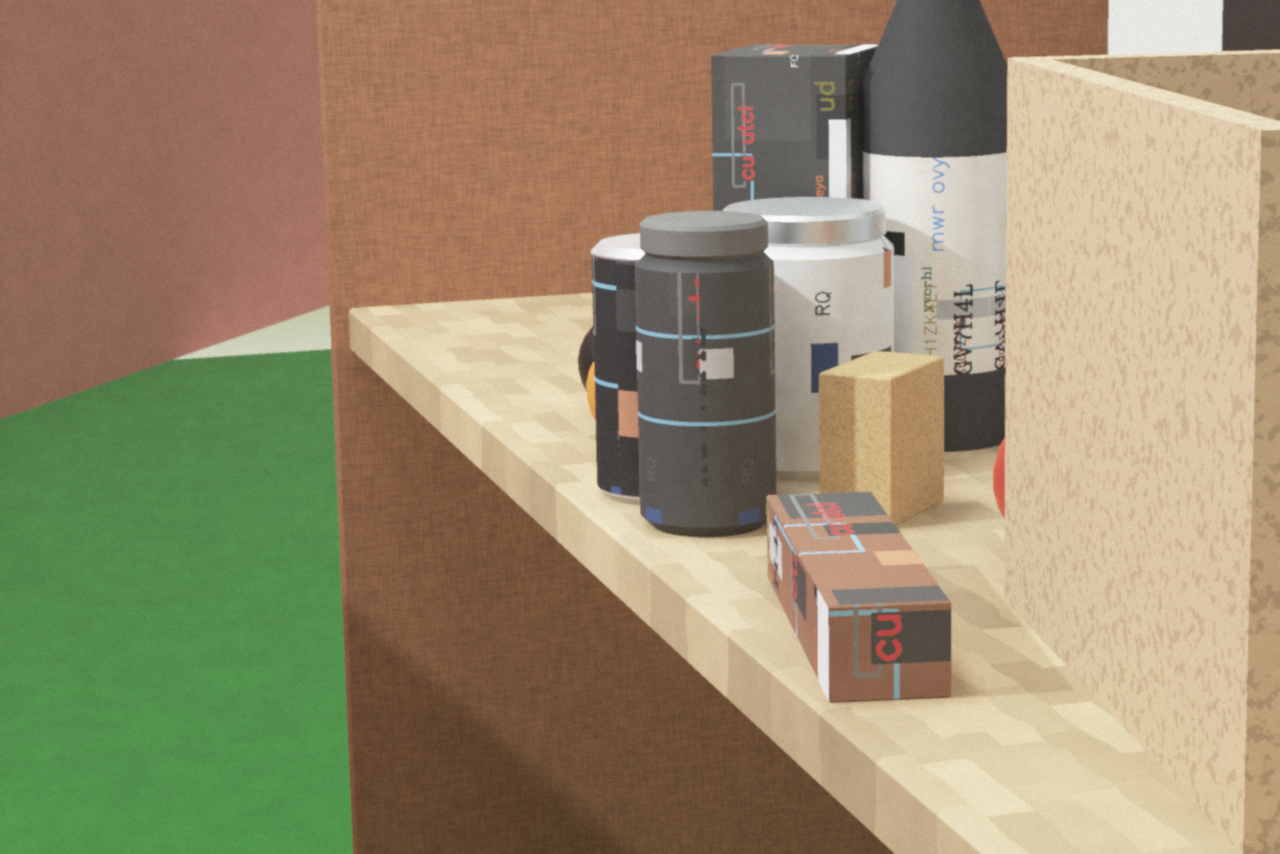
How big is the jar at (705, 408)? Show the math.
Physical size ≈ 14.5 cm
Endpoints: (704, 211), (707, 536)
Size in pixels = sqrt((707 - 704)^2 + (536 - 211)^2) = 325 px
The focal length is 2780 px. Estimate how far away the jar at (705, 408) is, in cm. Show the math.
Depth = focal length * physical size / size in pixels = 2780 * 14.5 / 325 = 124.0 cm
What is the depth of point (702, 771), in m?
2.045
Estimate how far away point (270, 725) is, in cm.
330.4
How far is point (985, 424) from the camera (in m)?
1.420
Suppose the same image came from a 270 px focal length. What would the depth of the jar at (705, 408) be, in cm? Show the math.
Depth = focal length * physical size / size in pixels = 270 * 14.5 / 325 = 12.0 cm
